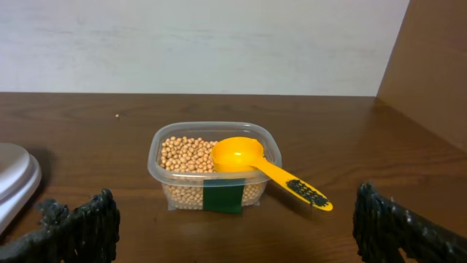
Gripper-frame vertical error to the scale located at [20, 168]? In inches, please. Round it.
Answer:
Down: 4 in
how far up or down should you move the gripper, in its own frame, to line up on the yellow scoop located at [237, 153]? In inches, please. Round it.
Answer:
Down: 3 in
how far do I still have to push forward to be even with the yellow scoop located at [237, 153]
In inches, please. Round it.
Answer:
7 in
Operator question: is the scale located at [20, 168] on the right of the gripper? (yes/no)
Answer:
No
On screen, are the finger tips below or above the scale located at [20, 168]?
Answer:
Below
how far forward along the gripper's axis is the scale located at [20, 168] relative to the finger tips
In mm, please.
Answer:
170 mm
